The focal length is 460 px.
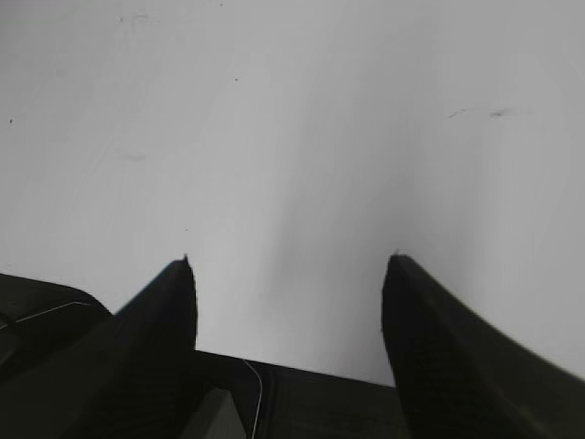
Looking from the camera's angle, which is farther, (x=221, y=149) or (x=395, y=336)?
(x=221, y=149)

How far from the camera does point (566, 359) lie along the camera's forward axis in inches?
10.67

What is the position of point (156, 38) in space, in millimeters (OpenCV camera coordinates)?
(-91, -120, 303)

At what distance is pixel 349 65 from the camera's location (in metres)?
0.294

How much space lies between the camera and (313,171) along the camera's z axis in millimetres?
289

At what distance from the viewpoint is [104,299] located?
290mm

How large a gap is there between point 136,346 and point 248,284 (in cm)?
20.6

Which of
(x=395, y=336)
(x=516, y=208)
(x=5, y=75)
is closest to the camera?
(x=395, y=336)

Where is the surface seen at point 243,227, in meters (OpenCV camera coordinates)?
(-0.031, 0.005, 0.289)

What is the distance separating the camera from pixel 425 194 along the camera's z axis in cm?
28.4

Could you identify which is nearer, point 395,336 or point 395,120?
point 395,336

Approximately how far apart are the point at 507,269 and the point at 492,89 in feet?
0.370

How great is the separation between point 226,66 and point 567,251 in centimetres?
24.2

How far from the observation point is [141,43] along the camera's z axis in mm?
304

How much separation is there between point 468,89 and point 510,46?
3.9 cm

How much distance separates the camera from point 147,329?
0.280ft

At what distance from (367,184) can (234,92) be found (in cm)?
10.5

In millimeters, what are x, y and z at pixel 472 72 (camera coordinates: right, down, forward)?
(115, -94, 289)

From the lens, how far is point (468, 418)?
0.073 m

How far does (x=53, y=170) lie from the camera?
300 millimetres

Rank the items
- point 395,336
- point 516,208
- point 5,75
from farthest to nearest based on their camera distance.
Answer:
point 5,75
point 516,208
point 395,336

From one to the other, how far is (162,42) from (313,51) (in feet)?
0.329

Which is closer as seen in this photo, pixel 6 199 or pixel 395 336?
pixel 395 336
